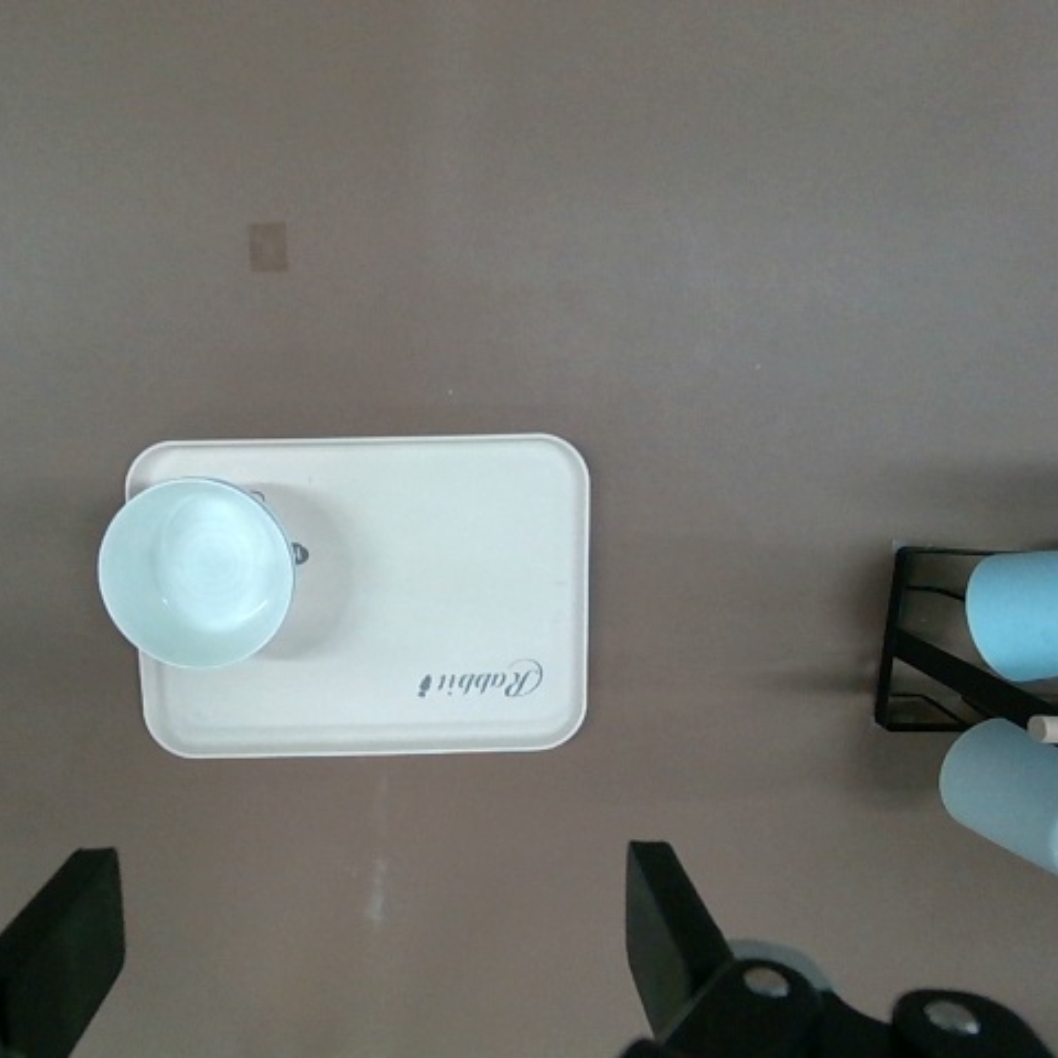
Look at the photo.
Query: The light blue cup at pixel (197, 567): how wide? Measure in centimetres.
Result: approximately 12.0 centimetres
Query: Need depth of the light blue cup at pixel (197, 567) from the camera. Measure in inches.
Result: approximately 22.2 inches
